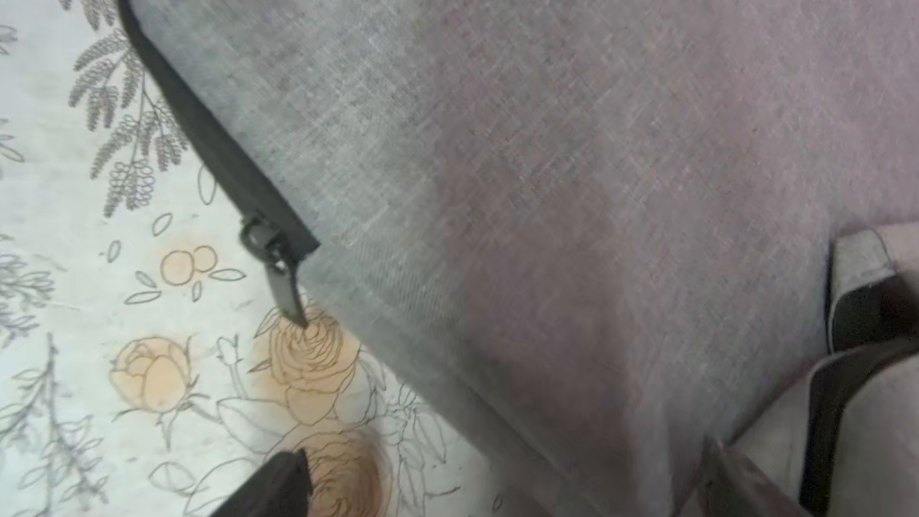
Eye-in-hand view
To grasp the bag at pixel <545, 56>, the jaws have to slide right.
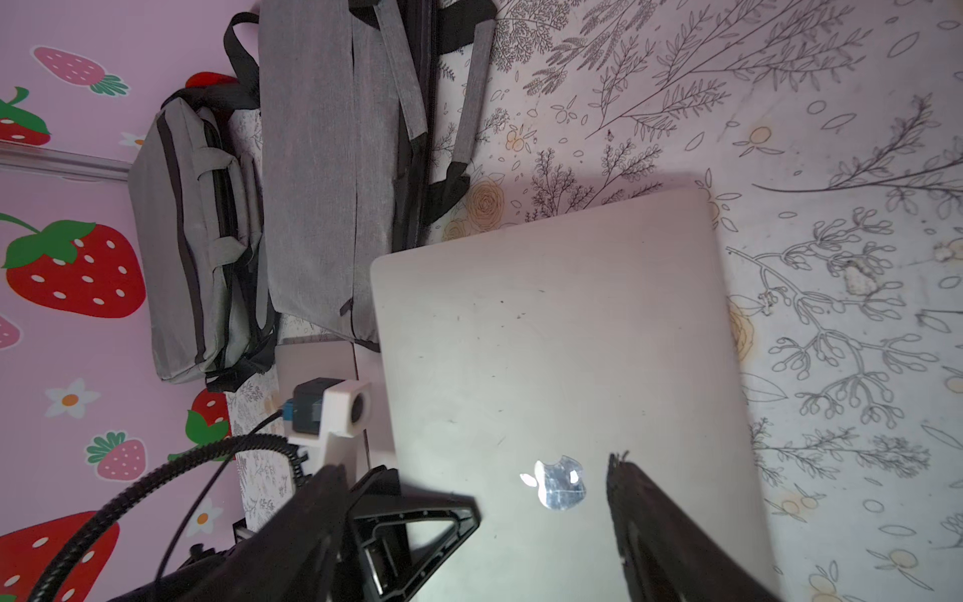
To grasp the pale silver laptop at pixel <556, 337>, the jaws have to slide right.
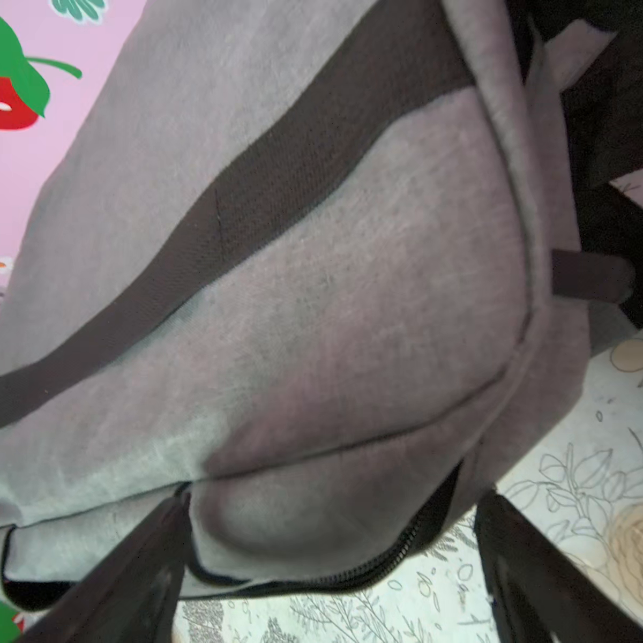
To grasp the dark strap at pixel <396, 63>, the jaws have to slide right.
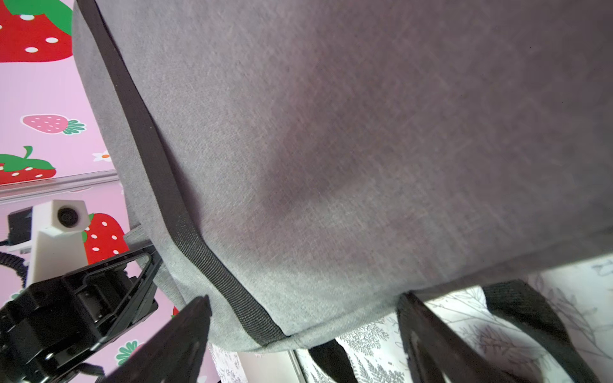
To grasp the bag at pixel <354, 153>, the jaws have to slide right.
